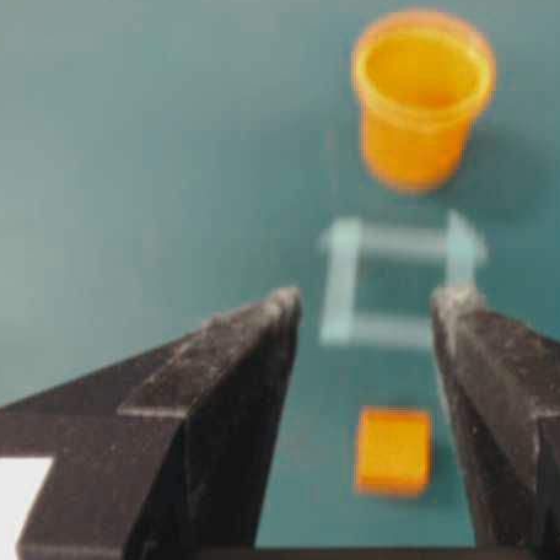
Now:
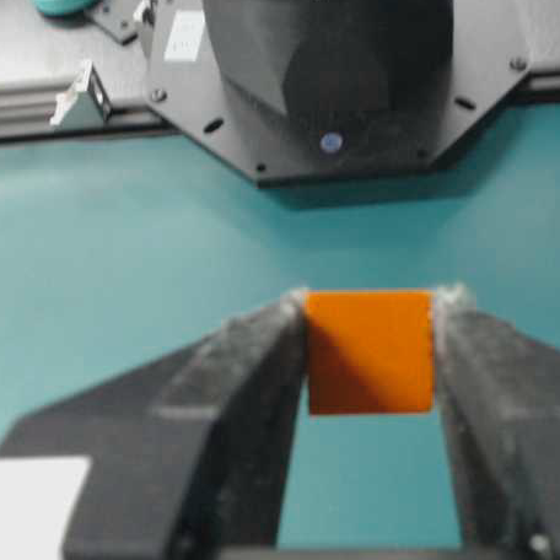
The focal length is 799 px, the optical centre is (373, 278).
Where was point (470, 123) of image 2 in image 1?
out of view
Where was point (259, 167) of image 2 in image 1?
out of view
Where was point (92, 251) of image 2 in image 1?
out of view
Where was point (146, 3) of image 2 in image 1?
out of view
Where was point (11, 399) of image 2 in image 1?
out of view
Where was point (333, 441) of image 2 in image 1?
out of view
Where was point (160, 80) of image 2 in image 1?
out of view
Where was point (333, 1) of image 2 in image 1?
out of view
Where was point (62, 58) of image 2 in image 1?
out of view
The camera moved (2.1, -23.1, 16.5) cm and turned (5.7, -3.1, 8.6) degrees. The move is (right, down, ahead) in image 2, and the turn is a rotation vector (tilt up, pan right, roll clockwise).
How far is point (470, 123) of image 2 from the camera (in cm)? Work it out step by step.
Match in image 1: out of view, so can't triangulate
Depth by eye: about 40.7 cm
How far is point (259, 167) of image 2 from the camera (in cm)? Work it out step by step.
Match in image 1: out of view, so can't triangulate
Depth by eye: about 40.3 cm
